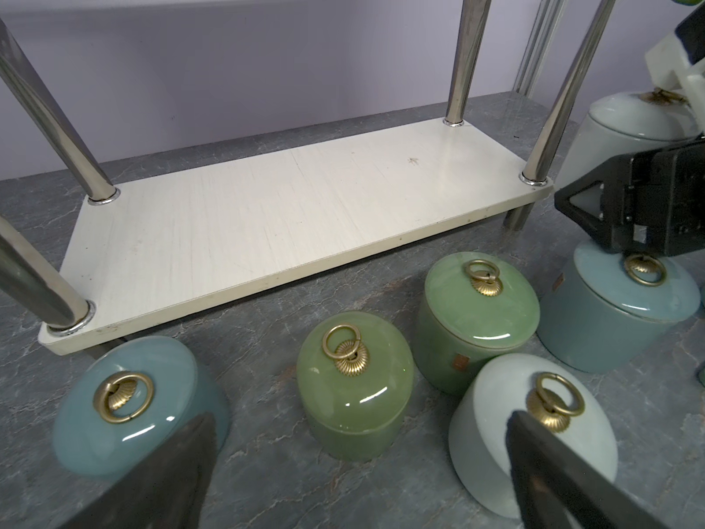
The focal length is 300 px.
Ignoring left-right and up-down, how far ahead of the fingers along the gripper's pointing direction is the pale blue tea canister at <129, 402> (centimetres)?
Looks like 5 cm.

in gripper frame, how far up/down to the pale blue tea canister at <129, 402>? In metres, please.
Go 0.05 m down.

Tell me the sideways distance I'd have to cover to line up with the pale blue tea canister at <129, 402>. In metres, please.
My estimate is 0.12 m to the left.

